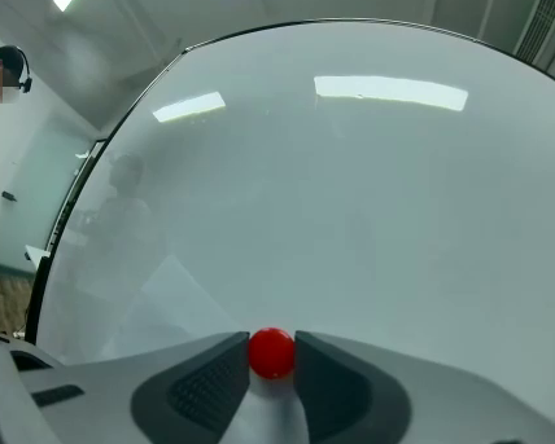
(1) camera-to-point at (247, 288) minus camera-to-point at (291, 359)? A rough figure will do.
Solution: approximately 21 mm
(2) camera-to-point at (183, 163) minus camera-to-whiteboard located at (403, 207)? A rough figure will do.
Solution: approximately 72 mm
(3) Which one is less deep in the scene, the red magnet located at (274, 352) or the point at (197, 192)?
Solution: the red magnet located at (274, 352)
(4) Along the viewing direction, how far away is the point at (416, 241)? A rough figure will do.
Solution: approximately 106 mm
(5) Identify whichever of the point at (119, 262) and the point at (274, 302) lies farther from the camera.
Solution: the point at (119, 262)
